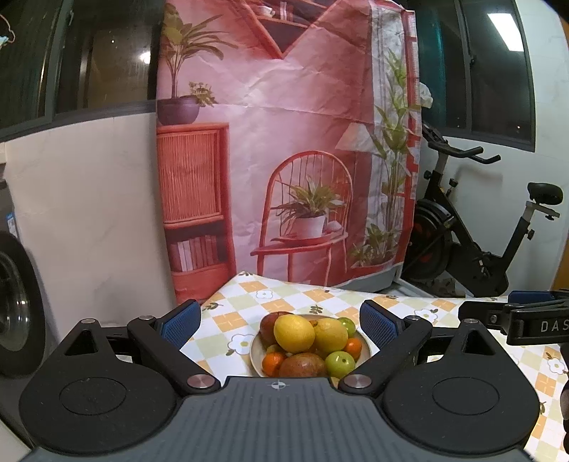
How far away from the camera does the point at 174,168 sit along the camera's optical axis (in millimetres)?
705

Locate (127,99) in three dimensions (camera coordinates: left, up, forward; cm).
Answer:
(64.8, 60.4, 88.7)

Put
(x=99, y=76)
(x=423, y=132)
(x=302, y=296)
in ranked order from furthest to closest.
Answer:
(x=423, y=132)
(x=99, y=76)
(x=302, y=296)

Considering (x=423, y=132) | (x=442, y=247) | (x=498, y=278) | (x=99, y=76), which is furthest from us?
(x=442, y=247)

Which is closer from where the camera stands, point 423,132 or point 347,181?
point 347,181

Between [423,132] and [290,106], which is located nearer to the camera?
[290,106]

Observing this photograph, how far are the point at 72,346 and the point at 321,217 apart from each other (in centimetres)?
100.8

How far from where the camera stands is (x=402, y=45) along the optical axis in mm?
975

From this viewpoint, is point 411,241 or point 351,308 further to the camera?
point 411,241

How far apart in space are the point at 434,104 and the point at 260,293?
1907mm

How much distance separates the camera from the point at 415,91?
1104 millimetres

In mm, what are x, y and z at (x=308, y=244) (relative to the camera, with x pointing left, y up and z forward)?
(-117, -15, 1050)

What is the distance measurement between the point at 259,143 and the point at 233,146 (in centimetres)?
9.2

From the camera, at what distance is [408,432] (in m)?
0.040

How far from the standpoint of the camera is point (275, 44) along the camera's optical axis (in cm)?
71.7

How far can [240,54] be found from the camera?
26.79 inches

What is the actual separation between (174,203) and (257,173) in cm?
28.2

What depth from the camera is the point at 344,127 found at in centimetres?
96.1

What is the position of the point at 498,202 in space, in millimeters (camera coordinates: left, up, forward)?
(-1292, 223, 1158)

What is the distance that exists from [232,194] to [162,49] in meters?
0.519

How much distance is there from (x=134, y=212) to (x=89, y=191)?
8.42 inches

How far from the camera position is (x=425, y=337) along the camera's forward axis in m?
0.080

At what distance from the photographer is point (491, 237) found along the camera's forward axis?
1.228 meters
